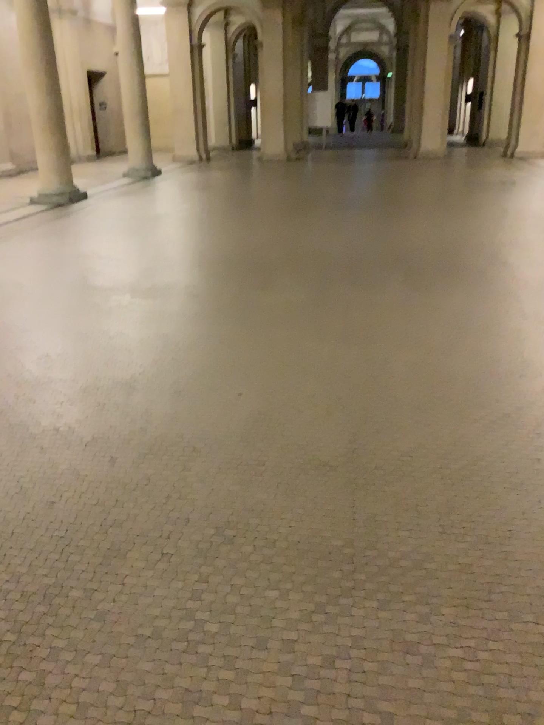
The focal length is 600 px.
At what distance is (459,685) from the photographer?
62.8 inches

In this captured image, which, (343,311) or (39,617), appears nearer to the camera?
(39,617)

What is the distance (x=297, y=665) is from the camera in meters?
1.66

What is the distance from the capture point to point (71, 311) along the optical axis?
4.49 m

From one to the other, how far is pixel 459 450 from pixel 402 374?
818mm

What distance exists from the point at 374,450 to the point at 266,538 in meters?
0.74

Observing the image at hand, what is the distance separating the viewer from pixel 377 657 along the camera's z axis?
1.68 metres

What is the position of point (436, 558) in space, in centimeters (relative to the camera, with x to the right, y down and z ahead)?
(56, 69, 204)

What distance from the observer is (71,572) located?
2010mm

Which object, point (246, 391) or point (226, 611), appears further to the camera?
point (246, 391)

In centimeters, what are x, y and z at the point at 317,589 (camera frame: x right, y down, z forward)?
(15, 75, 192)

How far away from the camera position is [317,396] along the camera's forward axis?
3170 millimetres

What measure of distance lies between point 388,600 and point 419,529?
0.38m

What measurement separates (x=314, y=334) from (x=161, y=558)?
2206 mm

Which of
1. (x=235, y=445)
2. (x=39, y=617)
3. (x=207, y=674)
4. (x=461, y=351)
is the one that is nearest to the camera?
(x=207, y=674)

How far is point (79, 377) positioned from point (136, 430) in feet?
2.57

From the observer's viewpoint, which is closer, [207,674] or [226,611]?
[207,674]

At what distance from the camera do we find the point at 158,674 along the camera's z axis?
1.65 metres

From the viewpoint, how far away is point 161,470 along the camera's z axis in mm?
2555

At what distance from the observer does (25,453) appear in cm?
270

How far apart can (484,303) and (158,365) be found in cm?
247

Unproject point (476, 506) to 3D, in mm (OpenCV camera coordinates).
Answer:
(781, 580, 2287)

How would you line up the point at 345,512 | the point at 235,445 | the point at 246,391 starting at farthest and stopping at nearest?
the point at 246,391 → the point at 235,445 → the point at 345,512
